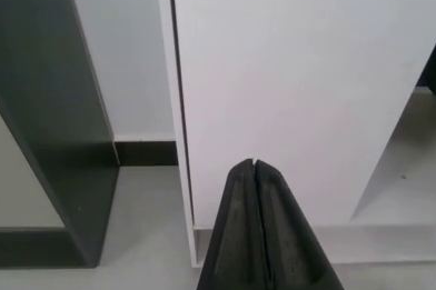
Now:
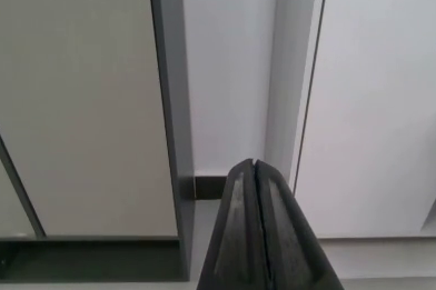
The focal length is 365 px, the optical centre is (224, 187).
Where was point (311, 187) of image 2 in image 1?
[211, 177]
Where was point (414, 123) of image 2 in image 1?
[329, 106]
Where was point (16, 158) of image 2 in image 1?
out of view
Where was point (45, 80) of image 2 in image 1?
out of view
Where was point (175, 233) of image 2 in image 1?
[62, 224]
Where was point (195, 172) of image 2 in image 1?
[114, 137]
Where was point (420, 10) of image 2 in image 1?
out of view
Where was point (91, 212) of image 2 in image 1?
out of view
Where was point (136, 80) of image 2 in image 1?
out of view
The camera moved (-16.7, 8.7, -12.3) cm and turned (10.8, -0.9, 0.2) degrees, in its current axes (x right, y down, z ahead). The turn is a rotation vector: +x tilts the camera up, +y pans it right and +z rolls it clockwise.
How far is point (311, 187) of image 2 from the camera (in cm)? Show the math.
In image 1: (211, 177)
Lens distortion: small
Without the rotation = (211, 177) rotated by (-10.8, 0.9, -0.2) degrees = (217, 246)
Parallax in x = 217 - 311 = -94 px
Pixels from centre = 217 - 224 = -7 px
Depth = (focal length × move right - pixels from centre × move ahead) / parallax = (365 × (-16.7) - (-7) × (-12.3)) / (-94) = (-6095.5 - 86.1) / (-94) = -6181.6 / (-94) = 65.8 cm
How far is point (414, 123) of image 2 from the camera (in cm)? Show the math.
In image 1: (329, 106)
Lens distortion: small
Without the rotation = (329, 106) rotated by (-10.8, 0.9, -0.2) degrees = (333, 176)
Parallax in x = 333 - 414 = -81 px
Pixels from centre = 333 - 224 = 109 px
Depth = (focal length × move right - pixels from centre × move ahead) / parallax = (365 × (-16.7) - 109 × (-12.3)) / (-81) = (-6095.5 - (-1340.7)) / (-81) = -4754.8 / (-81) = 58.7 cm
